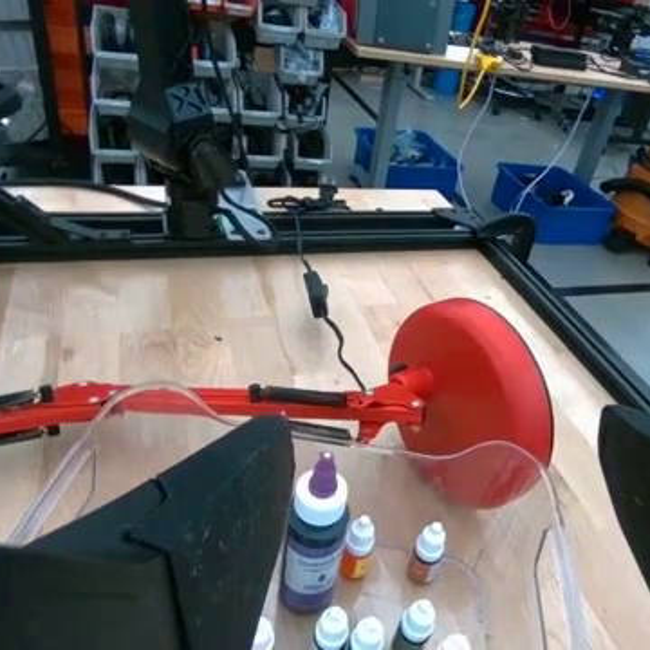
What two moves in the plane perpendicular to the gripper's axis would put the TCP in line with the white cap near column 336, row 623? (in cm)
left: 4.1 centimeters; down: 20.4 centimeters
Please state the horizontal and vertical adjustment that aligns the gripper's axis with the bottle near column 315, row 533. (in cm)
left: 5.2 centimeters; down: 15.5 centimeters
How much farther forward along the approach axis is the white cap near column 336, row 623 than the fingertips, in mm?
approx. 141 millimeters
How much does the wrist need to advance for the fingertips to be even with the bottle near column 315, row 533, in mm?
approx. 154 millimeters
